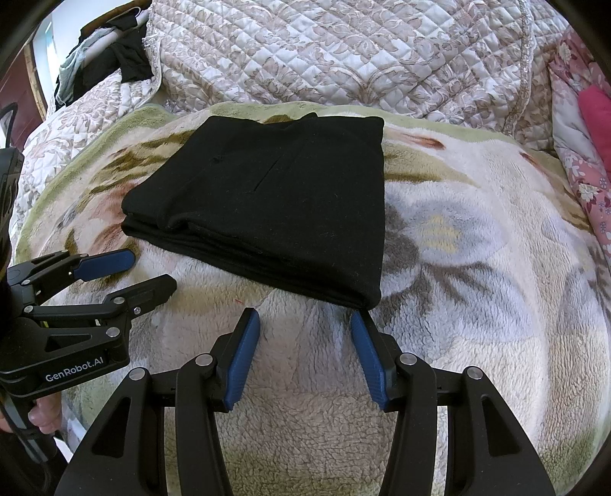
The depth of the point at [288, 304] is 12.7 cm.
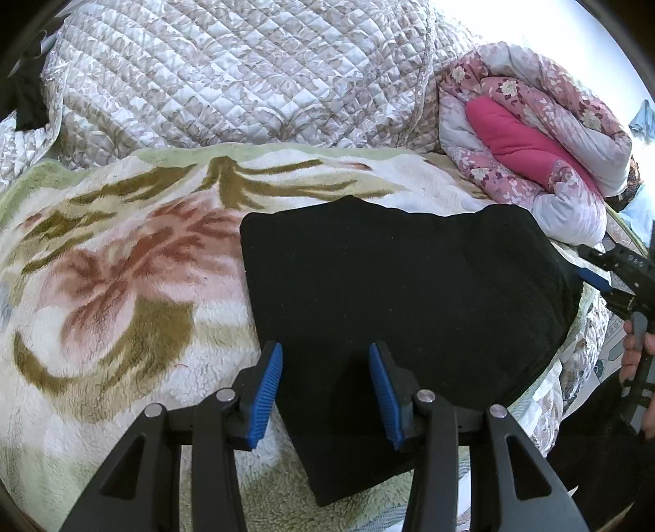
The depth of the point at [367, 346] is 14.0 cm.
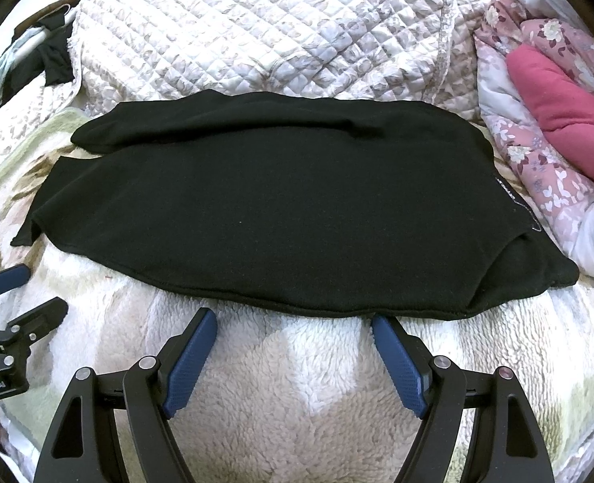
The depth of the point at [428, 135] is 21.5 cm.
